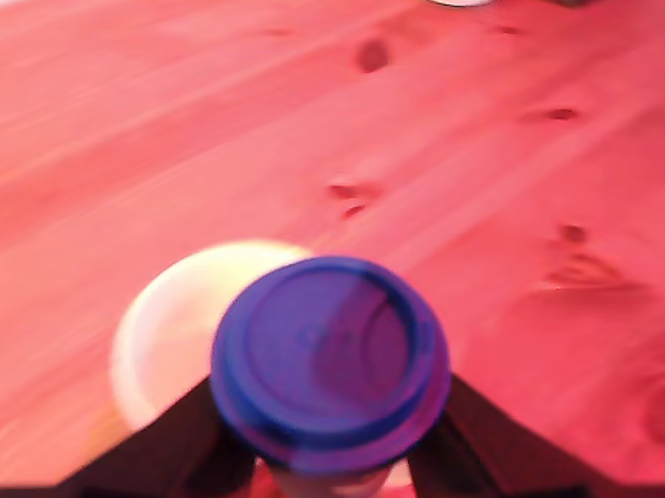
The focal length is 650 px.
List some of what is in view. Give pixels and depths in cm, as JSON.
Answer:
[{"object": "blue coffee capsule", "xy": [329, 360], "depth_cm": 9.1}]

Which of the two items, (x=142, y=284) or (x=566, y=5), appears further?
(x=566, y=5)

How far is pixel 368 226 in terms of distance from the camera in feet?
1.16

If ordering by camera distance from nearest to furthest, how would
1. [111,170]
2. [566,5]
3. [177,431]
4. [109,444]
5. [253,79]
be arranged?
[177,431] → [109,444] → [111,170] → [253,79] → [566,5]

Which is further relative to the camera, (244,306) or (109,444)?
(109,444)

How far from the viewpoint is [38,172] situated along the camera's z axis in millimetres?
362

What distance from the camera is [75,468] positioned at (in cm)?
26.4

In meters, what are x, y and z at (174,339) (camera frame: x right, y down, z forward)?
(-0.056, 0.032, 0.232)

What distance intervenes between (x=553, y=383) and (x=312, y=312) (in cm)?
23.7

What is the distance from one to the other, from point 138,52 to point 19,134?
10.5cm

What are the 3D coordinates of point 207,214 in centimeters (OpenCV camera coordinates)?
(-6.8, -1.9, 35.2)

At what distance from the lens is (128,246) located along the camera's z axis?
0.33 m

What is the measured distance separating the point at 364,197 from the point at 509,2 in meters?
0.25

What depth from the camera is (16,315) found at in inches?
11.99

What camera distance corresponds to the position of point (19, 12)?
459 mm

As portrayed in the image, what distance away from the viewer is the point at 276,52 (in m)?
0.45

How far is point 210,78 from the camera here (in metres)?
0.43

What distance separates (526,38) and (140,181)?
0.30 meters
